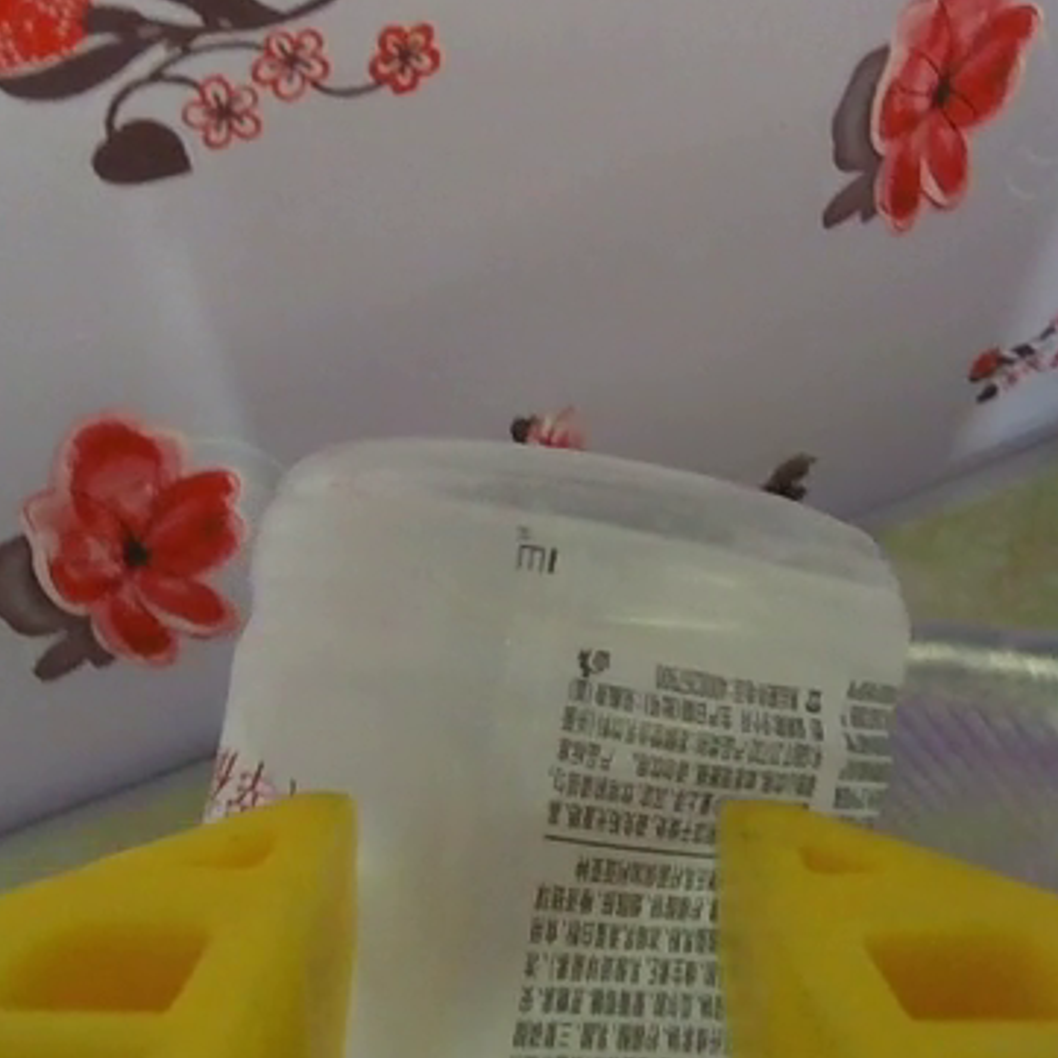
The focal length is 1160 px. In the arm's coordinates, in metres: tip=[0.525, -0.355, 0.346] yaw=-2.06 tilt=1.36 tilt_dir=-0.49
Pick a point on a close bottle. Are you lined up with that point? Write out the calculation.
Close bottle: at (549, 687)
Spot straight below the gripper: (532, 837)
Error right in the image ~ 0.001 m
Error up in the image ~ 0.011 m
Image right, in the arm's axes = (cos(yaw), sin(yaw)) = (cos(-2.06), sin(-2.06)) = (-0.470, -0.883)
Image up, in the arm's axes = (-sin(yaw), cos(yaw)) = (0.883, -0.470)
Move = error right * image right + error up * image up = 0.001 * (-0.470, -0.883) + 0.011 * (0.883, -0.470) = (0.009, -0.006) m
Target = tip + move = (0.525, -0.355) + (0.009, -0.006) = (0.534, -0.361) m
Length of the move = sqrt(0.009**2 + (-0.006)**2) = 0.011 m
Lined up (within 0.02 m)? 0.011 < 0.02, so yes
